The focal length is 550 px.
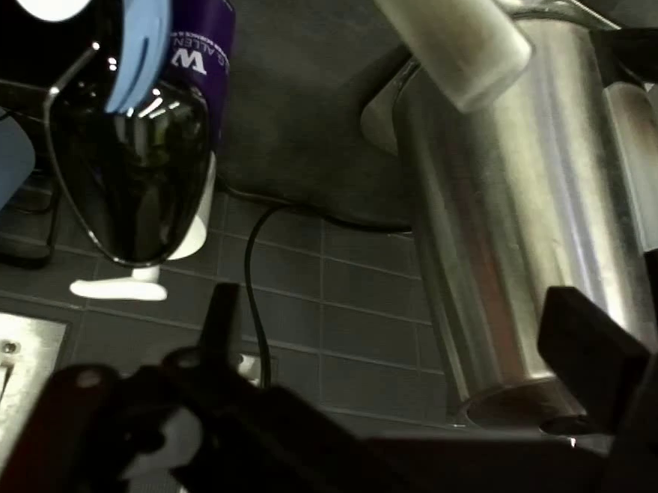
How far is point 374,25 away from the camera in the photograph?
37.0 cm

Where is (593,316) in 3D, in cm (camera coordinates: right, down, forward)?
(6.5, 1.7, 14.1)

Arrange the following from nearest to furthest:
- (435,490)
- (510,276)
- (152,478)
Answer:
(435,490)
(510,276)
(152,478)

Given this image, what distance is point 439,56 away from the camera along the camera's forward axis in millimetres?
105

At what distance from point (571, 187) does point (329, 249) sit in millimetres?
270

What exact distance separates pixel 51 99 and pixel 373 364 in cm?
37.1

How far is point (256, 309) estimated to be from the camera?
467 mm

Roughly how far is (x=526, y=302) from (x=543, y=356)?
117 millimetres

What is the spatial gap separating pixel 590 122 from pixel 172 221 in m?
0.238

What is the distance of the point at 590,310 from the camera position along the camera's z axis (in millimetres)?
144

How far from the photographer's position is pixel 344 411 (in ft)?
1.515

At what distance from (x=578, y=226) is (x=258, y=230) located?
278 millimetres

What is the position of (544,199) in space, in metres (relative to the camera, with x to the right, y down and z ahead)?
(0.112, -0.025, 0.295)

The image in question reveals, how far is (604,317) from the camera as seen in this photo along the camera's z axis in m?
0.140

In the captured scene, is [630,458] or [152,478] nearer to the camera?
[630,458]

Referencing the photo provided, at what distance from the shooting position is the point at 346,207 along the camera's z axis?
54.2 centimetres

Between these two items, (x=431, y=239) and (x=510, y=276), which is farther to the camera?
(x=431, y=239)

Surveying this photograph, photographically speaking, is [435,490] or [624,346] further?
[624,346]

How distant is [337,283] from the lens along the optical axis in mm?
516

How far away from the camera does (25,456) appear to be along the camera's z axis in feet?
0.271

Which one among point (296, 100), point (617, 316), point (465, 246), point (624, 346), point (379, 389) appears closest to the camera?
point (624, 346)

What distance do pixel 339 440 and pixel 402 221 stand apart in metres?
0.484

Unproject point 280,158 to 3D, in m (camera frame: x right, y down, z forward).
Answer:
(-0.043, -0.078, 0.483)
